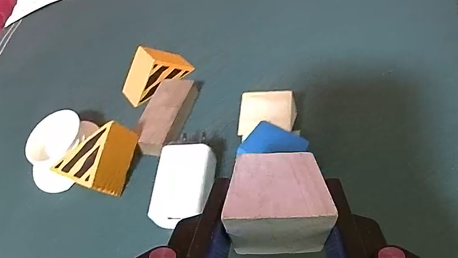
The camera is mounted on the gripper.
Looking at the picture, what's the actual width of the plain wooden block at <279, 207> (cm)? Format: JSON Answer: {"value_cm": 3.0}
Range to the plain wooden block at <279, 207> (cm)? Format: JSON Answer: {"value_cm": 9.3}
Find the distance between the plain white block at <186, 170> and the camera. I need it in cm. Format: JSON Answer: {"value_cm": 18.1}
